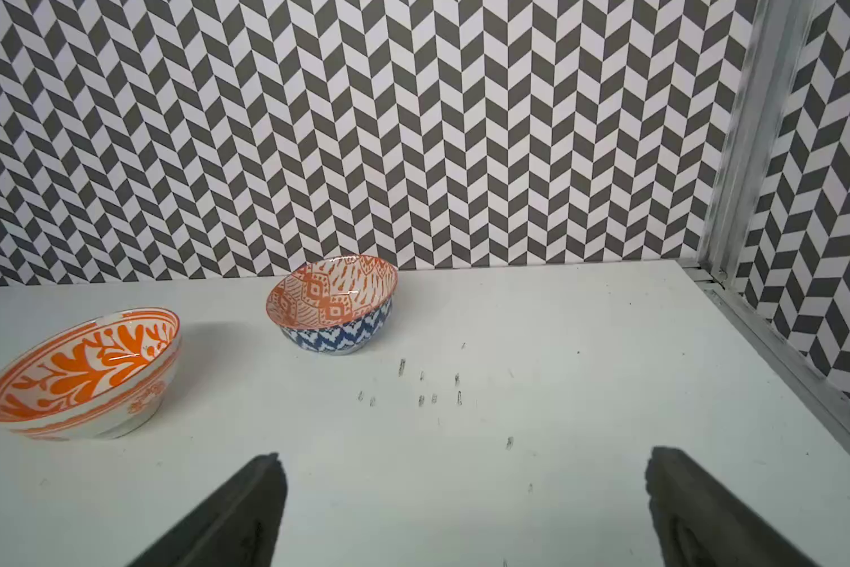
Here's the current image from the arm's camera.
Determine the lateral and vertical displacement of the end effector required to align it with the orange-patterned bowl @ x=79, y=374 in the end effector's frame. left 30.2 cm and down 13.5 cm
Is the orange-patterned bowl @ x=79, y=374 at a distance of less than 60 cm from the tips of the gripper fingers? yes
